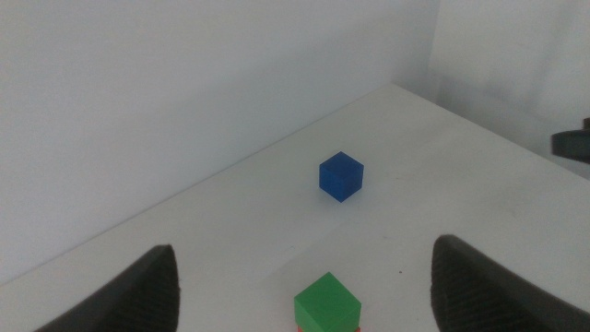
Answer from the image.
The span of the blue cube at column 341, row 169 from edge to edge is 3 in.
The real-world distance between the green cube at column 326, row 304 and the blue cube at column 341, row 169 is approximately 10 in.
